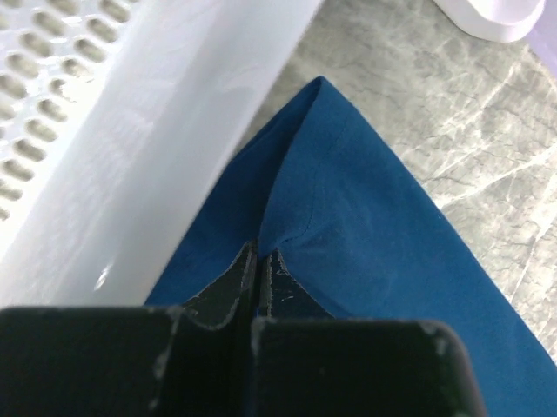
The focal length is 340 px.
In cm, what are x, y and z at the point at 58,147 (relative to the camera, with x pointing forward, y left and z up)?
(14.1, 9.1, 2.7)

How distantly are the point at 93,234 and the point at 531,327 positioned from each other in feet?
1.041

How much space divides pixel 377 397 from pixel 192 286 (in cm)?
16.0

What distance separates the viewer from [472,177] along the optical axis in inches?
8.58

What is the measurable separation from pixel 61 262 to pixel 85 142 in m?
0.054

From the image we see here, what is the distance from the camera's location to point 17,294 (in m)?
0.147

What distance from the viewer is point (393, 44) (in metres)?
0.183

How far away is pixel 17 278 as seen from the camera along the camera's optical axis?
5.75 inches

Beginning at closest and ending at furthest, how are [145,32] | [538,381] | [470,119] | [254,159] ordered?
[145,32], [254,159], [470,119], [538,381]

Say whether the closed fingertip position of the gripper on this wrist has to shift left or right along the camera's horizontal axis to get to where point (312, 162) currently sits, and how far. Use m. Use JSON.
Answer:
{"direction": "right", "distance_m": 0.025}

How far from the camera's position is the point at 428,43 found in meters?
0.189

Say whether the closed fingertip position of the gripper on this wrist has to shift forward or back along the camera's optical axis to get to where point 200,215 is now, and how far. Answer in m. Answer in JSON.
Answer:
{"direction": "forward", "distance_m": 0.024}

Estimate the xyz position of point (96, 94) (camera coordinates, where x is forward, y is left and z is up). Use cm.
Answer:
(14.1, 7.6, 4.9)

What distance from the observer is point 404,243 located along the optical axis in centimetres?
21.1

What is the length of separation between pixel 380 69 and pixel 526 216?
15.7 cm

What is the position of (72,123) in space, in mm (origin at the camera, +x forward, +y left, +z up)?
(141, 85, 36)

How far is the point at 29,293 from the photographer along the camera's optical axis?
0.486 ft

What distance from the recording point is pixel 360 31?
17.5cm

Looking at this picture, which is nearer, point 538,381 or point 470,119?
point 470,119

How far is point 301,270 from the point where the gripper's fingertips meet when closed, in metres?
0.051

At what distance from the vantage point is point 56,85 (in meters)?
0.136

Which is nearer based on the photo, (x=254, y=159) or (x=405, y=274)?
(x=254, y=159)

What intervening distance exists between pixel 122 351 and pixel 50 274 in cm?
14.7

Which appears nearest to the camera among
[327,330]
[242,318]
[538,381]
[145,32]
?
[327,330]

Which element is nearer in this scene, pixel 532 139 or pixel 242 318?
pixel 242 318

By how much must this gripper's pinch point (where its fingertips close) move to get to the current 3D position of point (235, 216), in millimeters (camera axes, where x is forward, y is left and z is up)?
(28, 16, 15)

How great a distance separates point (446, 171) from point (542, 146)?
0.083m
